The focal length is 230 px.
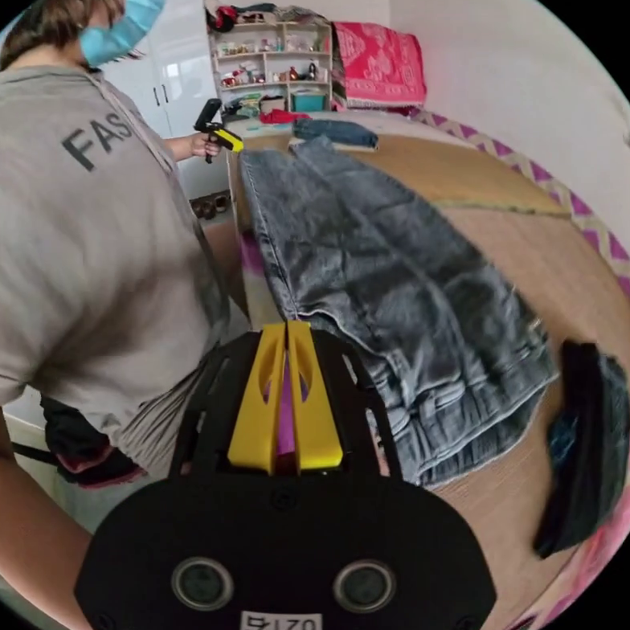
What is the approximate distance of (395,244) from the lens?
0.520 metres

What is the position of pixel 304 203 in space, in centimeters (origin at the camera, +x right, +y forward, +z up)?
(-2.4, 61.2, 31.9)

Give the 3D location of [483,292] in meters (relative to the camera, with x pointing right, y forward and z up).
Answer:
(0.373, 0.429, 0.053)

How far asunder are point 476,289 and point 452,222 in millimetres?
337

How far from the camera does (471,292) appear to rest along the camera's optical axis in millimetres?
434

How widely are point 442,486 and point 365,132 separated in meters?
1.399

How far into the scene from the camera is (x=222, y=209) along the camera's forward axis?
2.484 metres

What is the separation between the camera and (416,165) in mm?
966

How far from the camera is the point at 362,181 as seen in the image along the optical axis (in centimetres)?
71.1

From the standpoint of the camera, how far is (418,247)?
52.4 centimetres

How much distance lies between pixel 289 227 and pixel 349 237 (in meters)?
0.149

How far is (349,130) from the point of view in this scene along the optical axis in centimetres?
98.2

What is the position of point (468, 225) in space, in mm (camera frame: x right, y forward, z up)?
(523, 649, 302)

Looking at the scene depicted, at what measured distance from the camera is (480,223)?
26.36 inches

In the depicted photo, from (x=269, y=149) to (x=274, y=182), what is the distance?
1.531 feet

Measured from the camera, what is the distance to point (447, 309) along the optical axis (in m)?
0.396

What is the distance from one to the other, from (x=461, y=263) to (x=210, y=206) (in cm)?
275.3

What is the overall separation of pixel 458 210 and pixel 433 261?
0.409m
